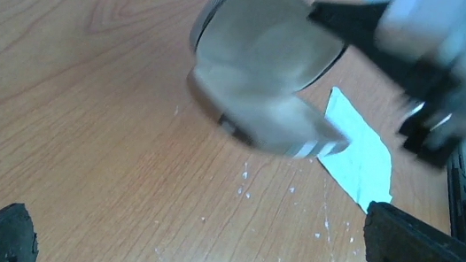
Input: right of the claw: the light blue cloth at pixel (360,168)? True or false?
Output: true
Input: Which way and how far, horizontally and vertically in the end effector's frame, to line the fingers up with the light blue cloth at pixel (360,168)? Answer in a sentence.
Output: You'd move 19.5 cm to the right and 17.7 cm down.
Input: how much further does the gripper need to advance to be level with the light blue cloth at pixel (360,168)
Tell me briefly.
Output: 26.9 cm more.
